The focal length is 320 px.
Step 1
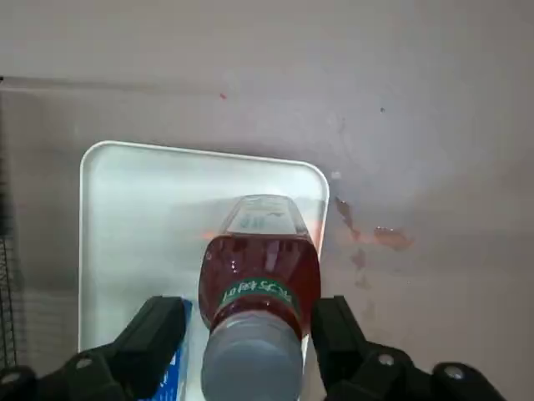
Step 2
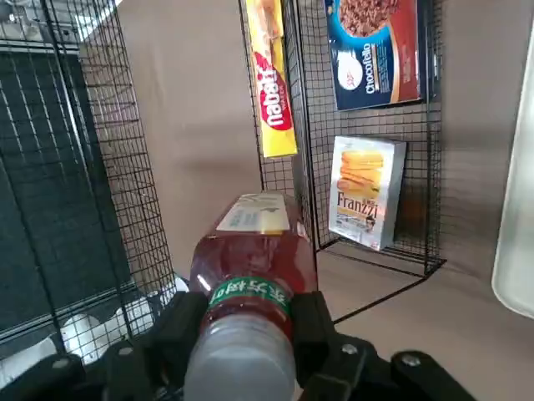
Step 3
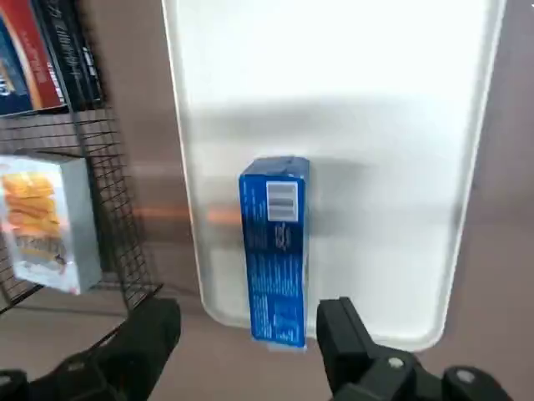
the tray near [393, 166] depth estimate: 29.4 cm
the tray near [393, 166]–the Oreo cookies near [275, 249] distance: 13.1 cm
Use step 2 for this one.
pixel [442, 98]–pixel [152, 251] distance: 124.6 cm
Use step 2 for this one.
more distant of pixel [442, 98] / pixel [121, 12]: pixel [121, 12]
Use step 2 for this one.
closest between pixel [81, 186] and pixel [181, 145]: pixel [181, 145]
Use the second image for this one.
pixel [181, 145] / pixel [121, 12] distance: 50.9 cm
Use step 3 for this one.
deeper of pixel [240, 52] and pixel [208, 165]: pixel [208, 165]
